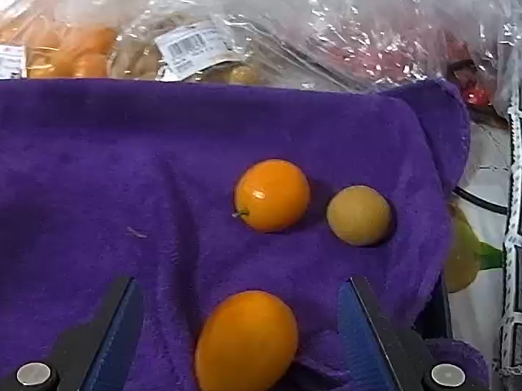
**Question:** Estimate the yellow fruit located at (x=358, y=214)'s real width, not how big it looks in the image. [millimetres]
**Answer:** 29 millimetres

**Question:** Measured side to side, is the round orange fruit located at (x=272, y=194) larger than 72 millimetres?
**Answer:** no

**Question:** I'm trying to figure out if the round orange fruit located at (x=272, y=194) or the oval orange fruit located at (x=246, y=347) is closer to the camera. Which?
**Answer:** the oval orange fruit

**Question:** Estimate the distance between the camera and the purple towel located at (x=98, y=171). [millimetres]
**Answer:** 242 millimetres

